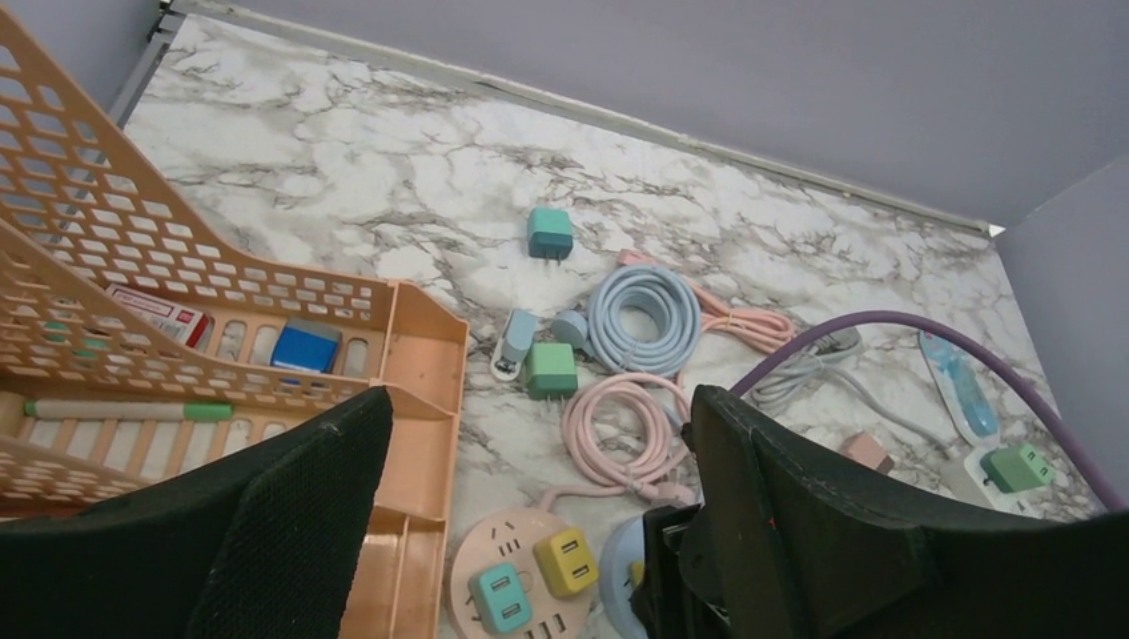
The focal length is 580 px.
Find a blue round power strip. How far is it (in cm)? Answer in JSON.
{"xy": [621, 553], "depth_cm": 45.3}
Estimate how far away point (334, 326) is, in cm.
48.8
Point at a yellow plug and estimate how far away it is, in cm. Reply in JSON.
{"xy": [566, 562], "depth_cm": 39.5}
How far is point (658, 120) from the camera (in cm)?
74.9
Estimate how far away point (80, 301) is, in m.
0.301
